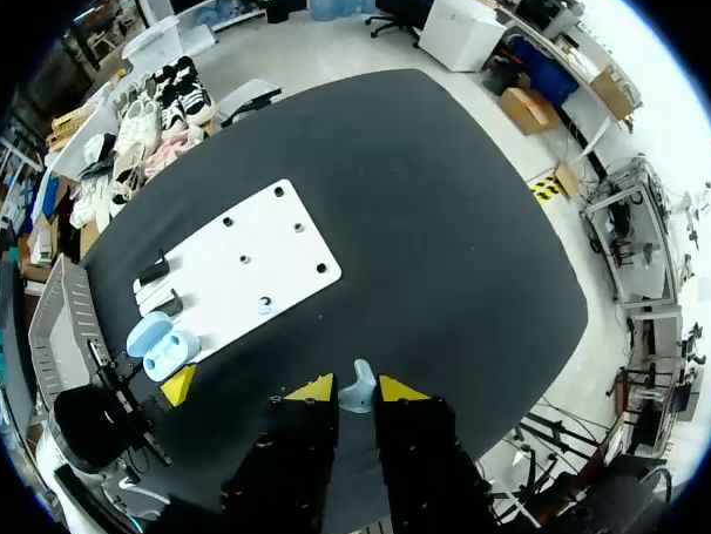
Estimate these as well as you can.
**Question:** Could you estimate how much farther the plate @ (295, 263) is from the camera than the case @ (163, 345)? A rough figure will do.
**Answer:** 169 millimeters

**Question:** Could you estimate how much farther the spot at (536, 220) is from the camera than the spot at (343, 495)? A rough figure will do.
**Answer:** 113 millimeters

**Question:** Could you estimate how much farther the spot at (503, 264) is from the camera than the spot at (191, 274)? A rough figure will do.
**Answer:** 52 millimeters

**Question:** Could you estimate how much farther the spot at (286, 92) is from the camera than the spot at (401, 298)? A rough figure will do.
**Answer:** 970 millimeters

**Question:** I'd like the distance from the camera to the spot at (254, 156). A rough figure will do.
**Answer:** 333 millimeters

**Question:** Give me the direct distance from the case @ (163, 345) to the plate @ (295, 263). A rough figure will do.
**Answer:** 190 millimeters

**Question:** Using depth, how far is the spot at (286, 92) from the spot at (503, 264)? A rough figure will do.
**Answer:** 1634 millimeters

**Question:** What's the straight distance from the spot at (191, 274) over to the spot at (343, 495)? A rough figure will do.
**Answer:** 393 millimeters

